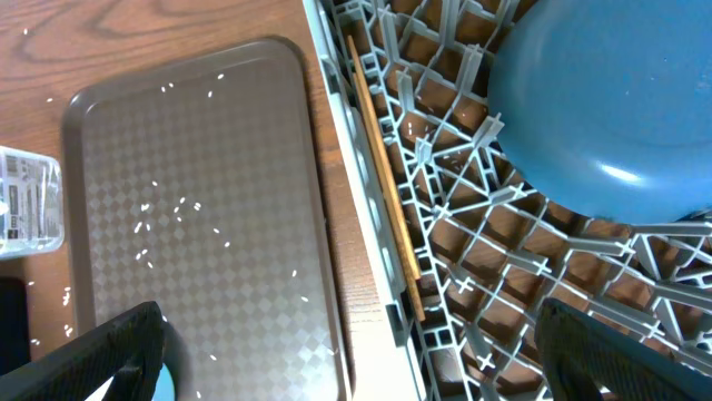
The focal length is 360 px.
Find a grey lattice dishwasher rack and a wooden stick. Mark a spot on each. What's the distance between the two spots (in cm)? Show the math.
Grey lattice dishwasher rack: pixel (651, 260), depth ≈ 29.4 cm
Wooden stick: pixel (412, 269), depth ≈ 31.6 cm
Difference in the image plane ≈ 19.4 cm
Depth difference = 31.6 - 29.4 = 2.2 cm
Total distance = sqrt(difference in the image plane^2 + depth difference^2) = sqrt(19.4^2 + 2.2^2) = 19.5 cm
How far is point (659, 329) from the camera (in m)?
0.297
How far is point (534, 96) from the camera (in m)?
0.250
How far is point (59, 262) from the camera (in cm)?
42.3
